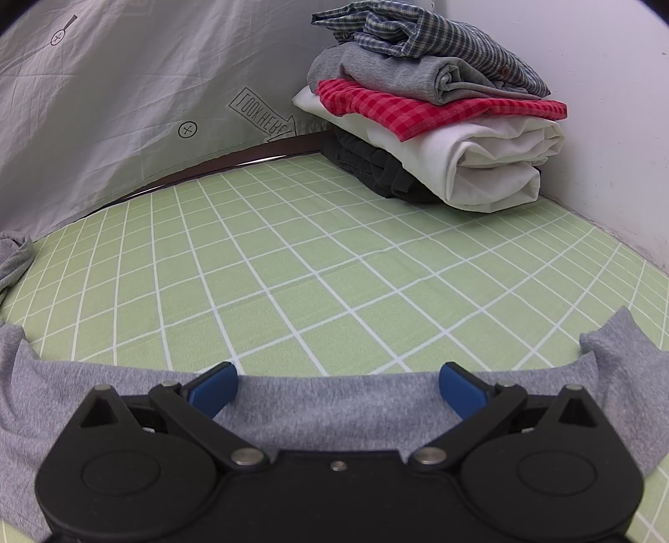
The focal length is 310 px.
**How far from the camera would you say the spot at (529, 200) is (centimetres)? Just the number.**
31.6

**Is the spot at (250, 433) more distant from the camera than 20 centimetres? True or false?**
False.

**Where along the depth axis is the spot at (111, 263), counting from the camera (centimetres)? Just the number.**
24.2

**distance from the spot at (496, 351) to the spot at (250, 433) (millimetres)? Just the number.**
142

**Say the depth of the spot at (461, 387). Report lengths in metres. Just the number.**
0.105

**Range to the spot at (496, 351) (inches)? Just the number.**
6.6

